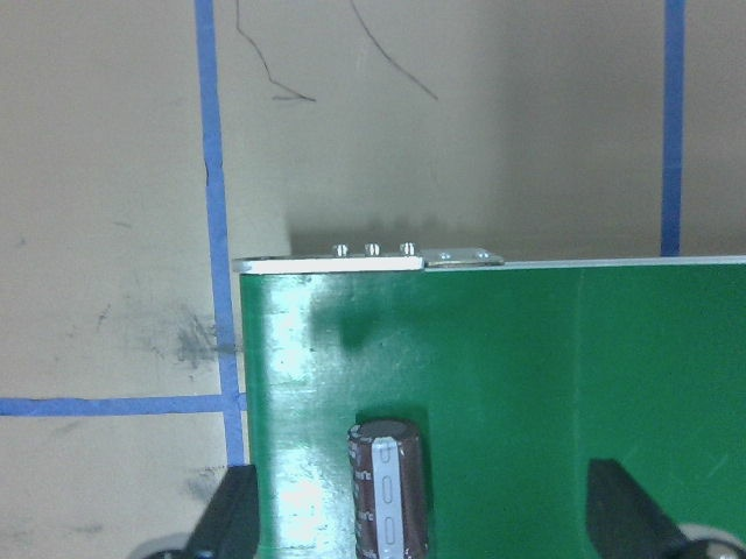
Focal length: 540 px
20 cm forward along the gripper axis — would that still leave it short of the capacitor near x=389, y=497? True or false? false
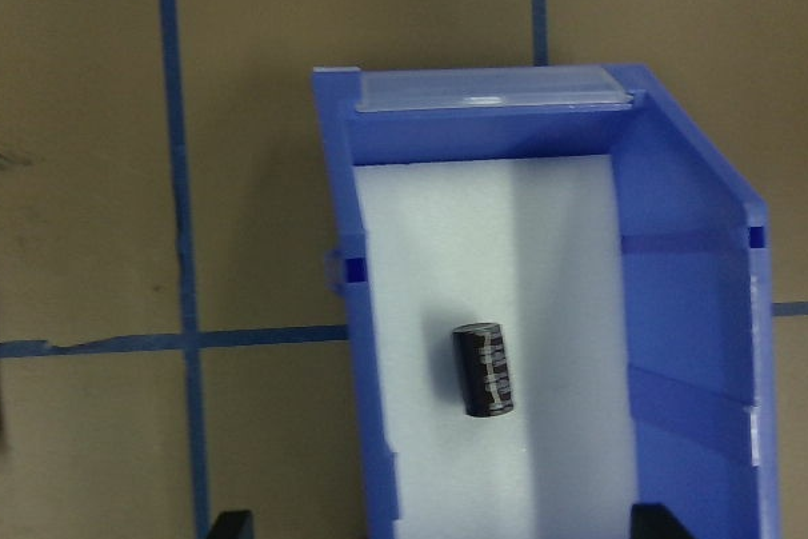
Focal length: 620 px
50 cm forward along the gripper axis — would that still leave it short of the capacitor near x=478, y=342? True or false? false
